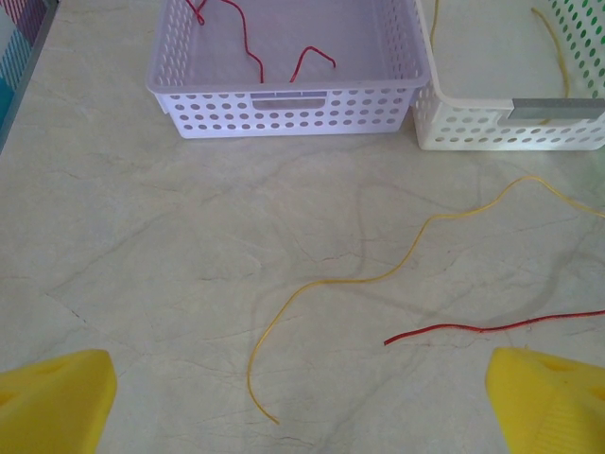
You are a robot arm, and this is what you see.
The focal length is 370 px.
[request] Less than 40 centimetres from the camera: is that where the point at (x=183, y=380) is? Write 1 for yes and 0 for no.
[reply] 1
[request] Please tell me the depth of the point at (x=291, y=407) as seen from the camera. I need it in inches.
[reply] 11.4
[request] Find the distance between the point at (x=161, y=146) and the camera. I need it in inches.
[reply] 15.7
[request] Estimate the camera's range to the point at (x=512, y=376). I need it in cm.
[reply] 8.4
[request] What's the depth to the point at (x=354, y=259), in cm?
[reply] 34.2
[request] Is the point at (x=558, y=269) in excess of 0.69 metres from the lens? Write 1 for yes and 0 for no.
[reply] 0
